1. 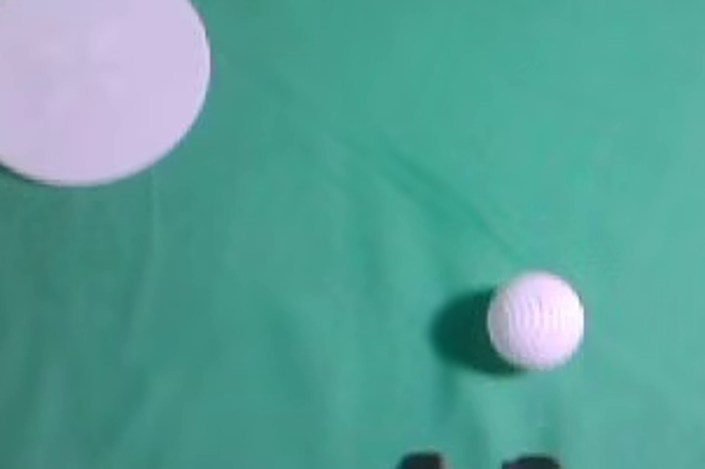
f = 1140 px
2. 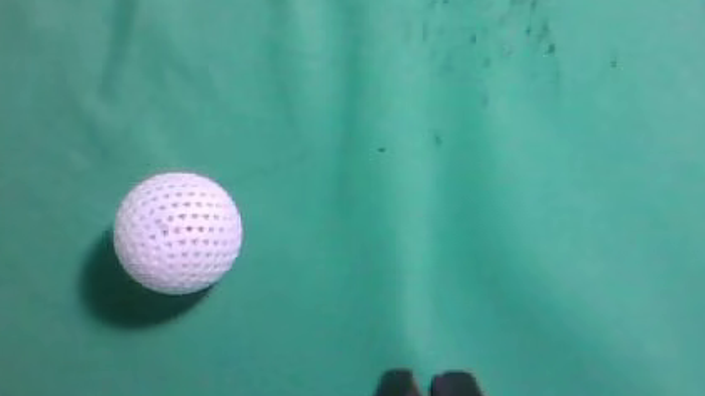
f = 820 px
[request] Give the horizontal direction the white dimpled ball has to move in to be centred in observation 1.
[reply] left
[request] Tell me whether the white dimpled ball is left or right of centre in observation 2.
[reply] left
